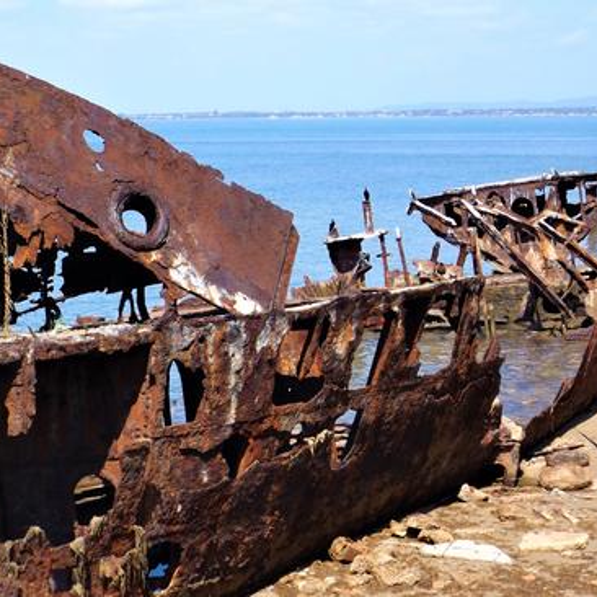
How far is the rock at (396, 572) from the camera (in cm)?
725.0
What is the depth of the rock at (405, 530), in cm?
814.1
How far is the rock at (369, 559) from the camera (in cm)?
750.0
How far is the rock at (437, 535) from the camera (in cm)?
795.1
